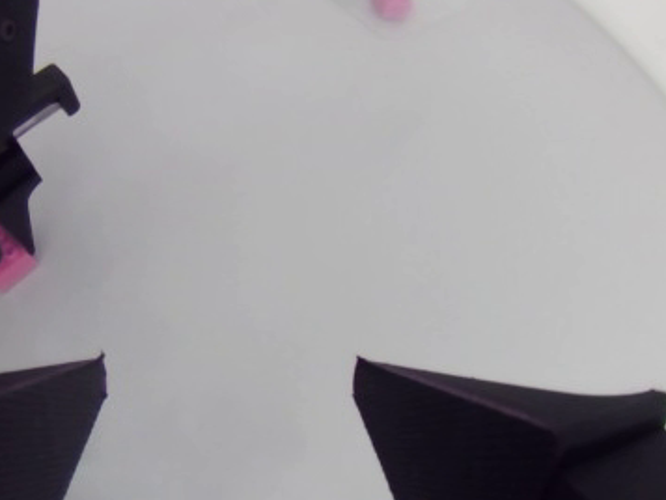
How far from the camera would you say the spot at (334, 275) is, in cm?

25.6 cm

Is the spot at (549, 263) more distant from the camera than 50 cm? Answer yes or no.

no

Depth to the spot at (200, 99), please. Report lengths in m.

0.280 m

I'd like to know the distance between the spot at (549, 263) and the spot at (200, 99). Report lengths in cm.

28.9 cm

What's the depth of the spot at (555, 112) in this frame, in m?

0.378 m

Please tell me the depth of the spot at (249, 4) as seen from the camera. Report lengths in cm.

33.2 cm

